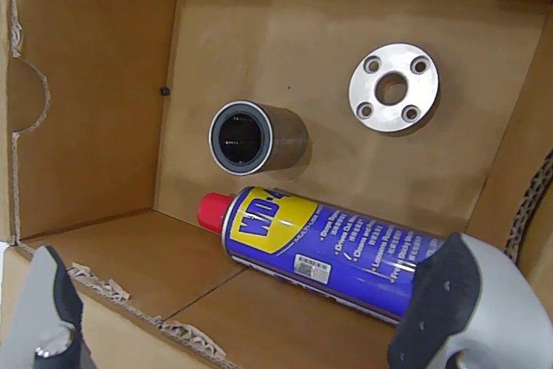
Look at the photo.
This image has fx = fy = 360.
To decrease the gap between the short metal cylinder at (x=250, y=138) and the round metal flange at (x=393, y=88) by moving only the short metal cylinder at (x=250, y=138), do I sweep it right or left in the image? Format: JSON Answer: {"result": "right"}
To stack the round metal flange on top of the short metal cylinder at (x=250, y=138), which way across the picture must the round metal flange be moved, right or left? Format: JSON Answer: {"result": "left"}
